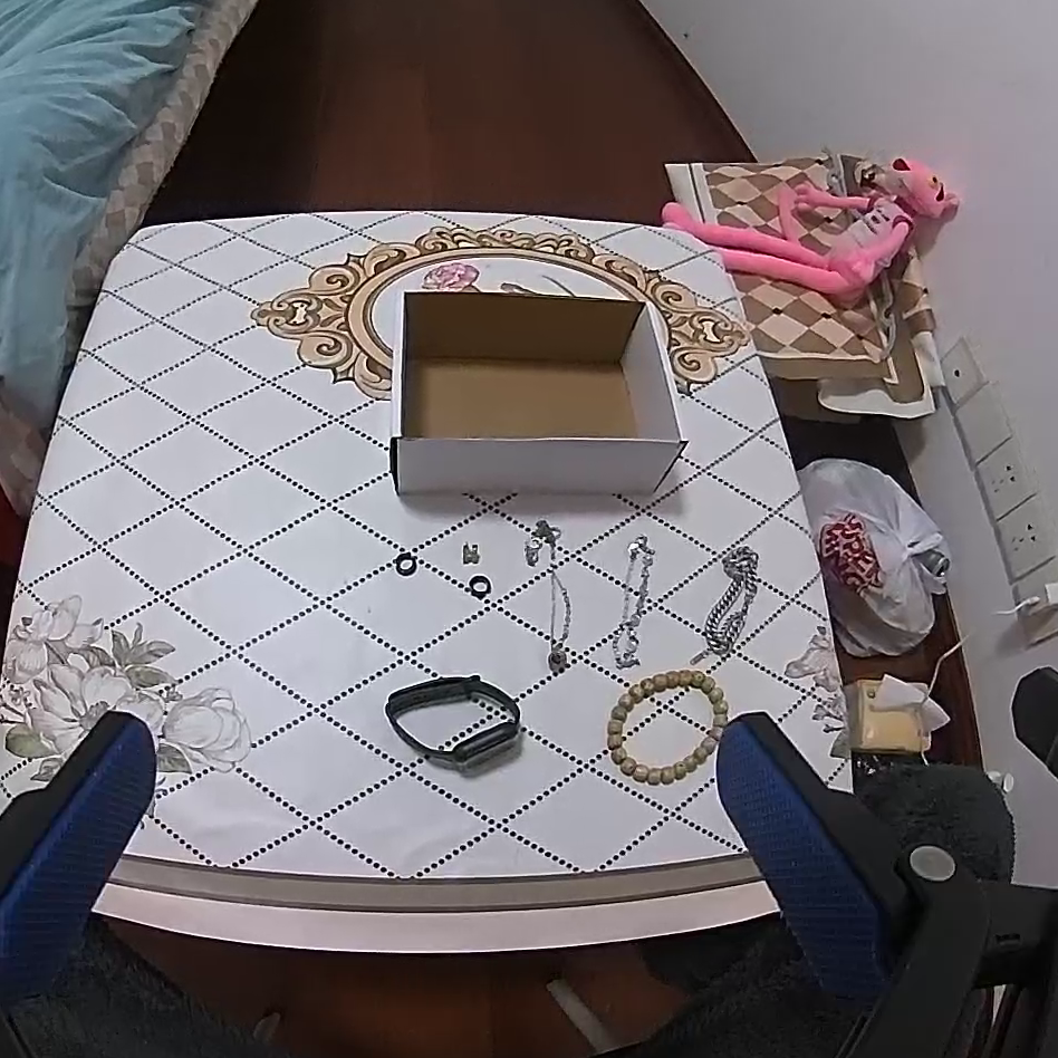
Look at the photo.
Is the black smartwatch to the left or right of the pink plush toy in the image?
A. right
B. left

B

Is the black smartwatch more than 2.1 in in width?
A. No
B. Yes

B

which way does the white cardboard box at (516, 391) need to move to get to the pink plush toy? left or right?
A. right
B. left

A

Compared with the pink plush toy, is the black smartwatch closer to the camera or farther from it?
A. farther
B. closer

B

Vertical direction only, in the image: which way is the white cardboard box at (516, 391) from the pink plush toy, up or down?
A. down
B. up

A

